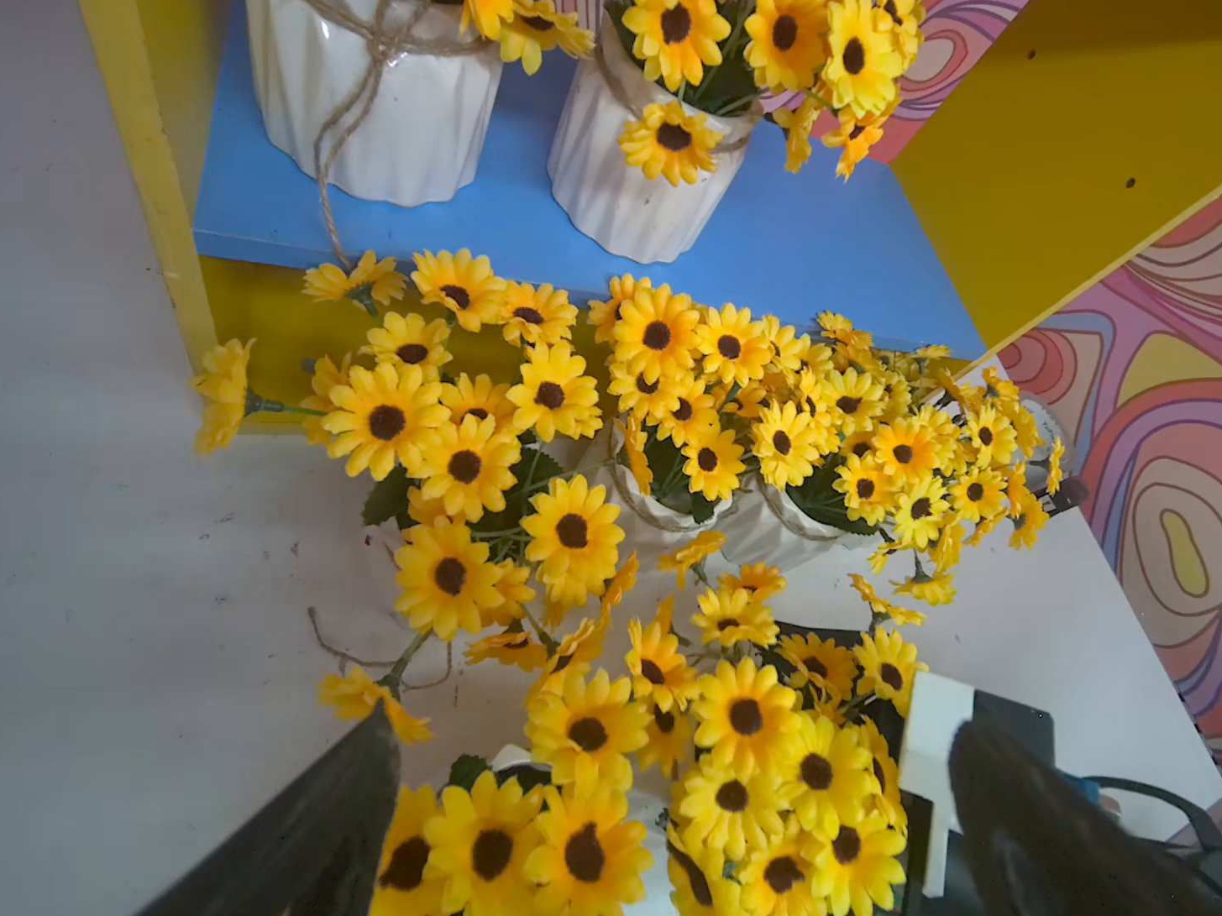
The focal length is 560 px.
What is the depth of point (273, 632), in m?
0.272
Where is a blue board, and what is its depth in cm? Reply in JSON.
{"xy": [810, 242], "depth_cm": 39.5}
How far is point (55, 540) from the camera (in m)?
0.252
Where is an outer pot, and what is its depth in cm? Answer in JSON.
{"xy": [407, 161], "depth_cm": 22.9}
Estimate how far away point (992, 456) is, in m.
0.368
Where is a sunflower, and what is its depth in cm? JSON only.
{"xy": [681, 28], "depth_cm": 20.3}
